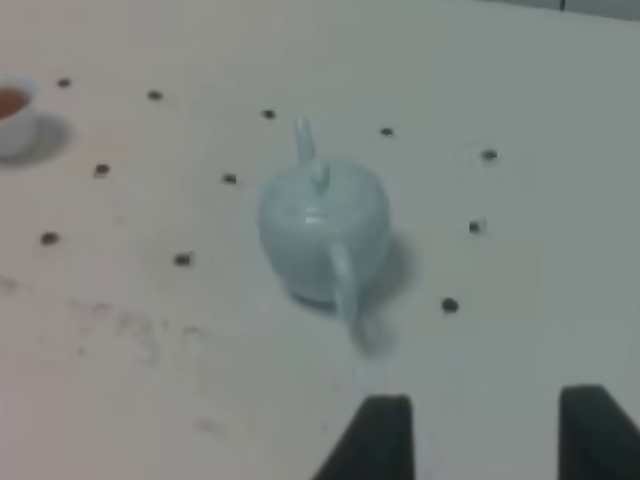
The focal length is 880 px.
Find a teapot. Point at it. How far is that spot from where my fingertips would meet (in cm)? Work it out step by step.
Where the fingertips would meet: pixel (478, 435), depth ≈ 12.0 cm
Teapot: pixel (324, 212), depth ≈ 44.0 cm
Ahead = object depth − fingertip depth = 44.0 − 12.0 = 32.0 cm
Right of the fingertips ≈ -6.5 cm
Down from the fingertips ≈ -3.0 cm
Straight-line distance = √(ahead² + right² + down²) = √(32.0² + (-6.5)² + (-3.0)²) = 32.8 cm
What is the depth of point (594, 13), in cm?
85.8
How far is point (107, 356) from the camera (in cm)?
46.4
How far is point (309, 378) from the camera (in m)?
0.455
